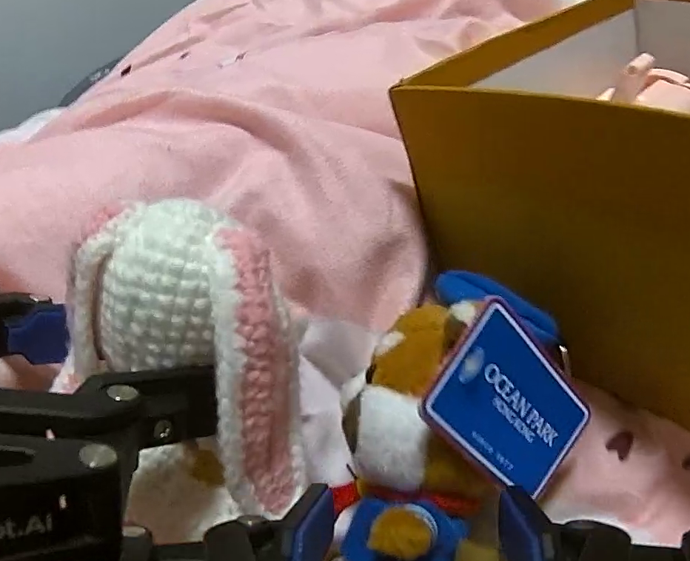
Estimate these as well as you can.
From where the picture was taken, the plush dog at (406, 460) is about 15 cm away.
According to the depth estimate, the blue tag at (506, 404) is 15 cm from the camera.
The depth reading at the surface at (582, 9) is 25 cm.
